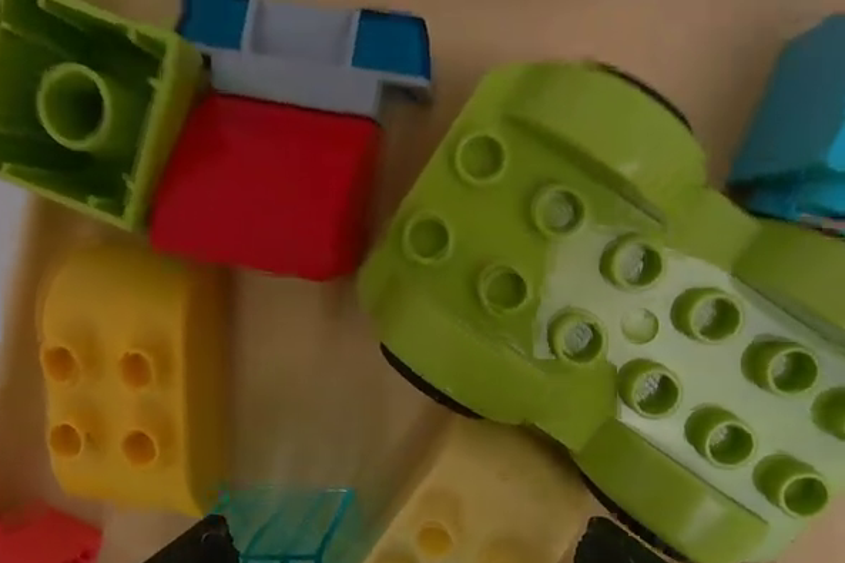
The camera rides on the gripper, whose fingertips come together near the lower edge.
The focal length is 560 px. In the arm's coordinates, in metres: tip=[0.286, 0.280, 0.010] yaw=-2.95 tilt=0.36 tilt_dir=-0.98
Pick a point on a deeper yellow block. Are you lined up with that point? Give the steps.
Deeper yellow block: pixel (127, 378)
Going straight down, the gripper lands at: (417, 506)
Offset right in the image: about -0.059 m
Offset up in the image: about 0.027 m
Image right, in the arm's axes = (cos(yaw), sin(yaw)) = (cos(-2.95), sin(-2.95)) = (-0.982, -0.190)
Image up, in the arm's axes = (-sin(yaw), cos(yaw)) = (0.190, -0.982)
Move = offset right * image right + offset up * image up = -0.059 * (-0.982, -0.190) + 0.027 * (0.190, -0.982) = (0.063, -0.015) m
Target = tip + move = (0.286, 0.280) + (0.063, -0.015) = (0.349, 0.265) m
Distance to move = sqrt(0.063^2 + (-0.015)^2) = 0.065 m
Lined up (within 0.02 m)? 0.065 >= 0.02, so no
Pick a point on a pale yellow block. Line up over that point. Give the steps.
Pale yellow block: pixel (446, 548)
Going straight down, the gripper lands at: (417, 506)
Offset right in the image: about 0.007 m
Offset up in the image: about -0.008 m
Image right, in the arm's axes = (cos(yaw), sin(yaw)) = (cos(-2.95), sin(-2.95)) = (-0.982, -0.190)
Image up, in the arm's axes = (-sin(yaw), cos(yaw)) = (0.190, -0.982)
Move = offset right * image right + offset up * image up = 0.007 * (-0.982, -0.190) + (-0.008) * (0.190, -0.982) = (-0.008, 0.007) m
Target = tip + move = (0.286, 0.280) + (-0.008, 0.007) = (0.278, 0.287) m
Distance to move = sqrt((-0.008)^2 + 0.007^2) = 0.011 m
Lined up already (within 0.02 m)? 0.011 < 0.02, so yes
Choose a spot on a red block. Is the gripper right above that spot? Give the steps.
Red block: pixel (267, 186)
Going straight down, the gripper lands at: (417, 506)
Offset right in the image: about -0.024 m
Offset up in the image: about 0.062 m
Image right, in the arm's axes = (cos(yaw), sin(yaw)) = (cos(-2.95), sin(-2.95)) = (-0.982, -0.190)
Image up, in the arm's axes = (-sin(yaw), cos(yaw)) = (0.190, -0.982)
Move = offset right * image right + offset up * image up = -0.024 * (-0.982, -0.190) + 0.062 * (0.190, -0.982) = (0.035, -0.056) m
Target = tip + move = (0.286, 0.280) + (0.035, -0.056) = (0.321, 0.224) m
Distance to move = sqrt(0.035^2 + (-0.056)^2) = 0.066 m
Lined up (within 0.02 m)? 0.066 >= 0.02, so no
